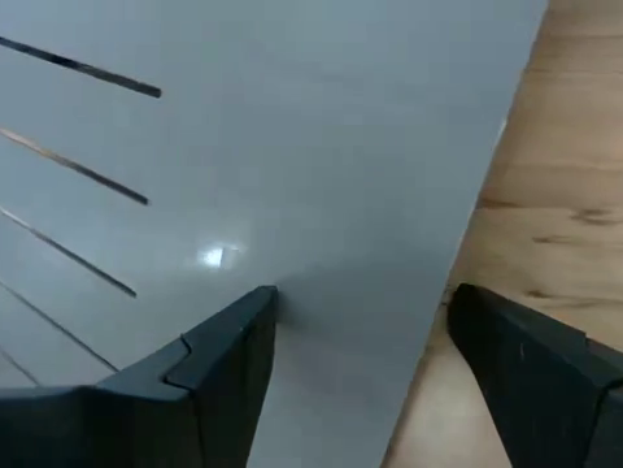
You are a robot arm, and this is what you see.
**Question:** Who's closer to the camera, the point at [518, 33] or the grey slotted panel near [253, 156]?
**Answer:** The point at [518, 33] is nearer the lens.

**Question:** Who's closer to the camera, the point at [101, 307] or the point at [7, 260]?
**Answer:** The point at [101, 307] is nearer the lens.

**Question:** Is distance camera to the point at [580, 61] smaller than 60 millimetres? Return a boolean.
**Answer:** False

**Question:** How far into the scene is the point at [557, 177], counting from the camera? I need it in millimetres.
**Answer:** Maybe 90 millimetres.

**Question:** In this picture, how far from the camera is the point at [537, 135]? I need it in millimetres.
**Answer:** Estimated at 91 millimetres.

**Question:** Camera distance of the point at [497, 384]? I need it in millimetres.
**Answer:** It's roughly 85 millimetres from the lens.

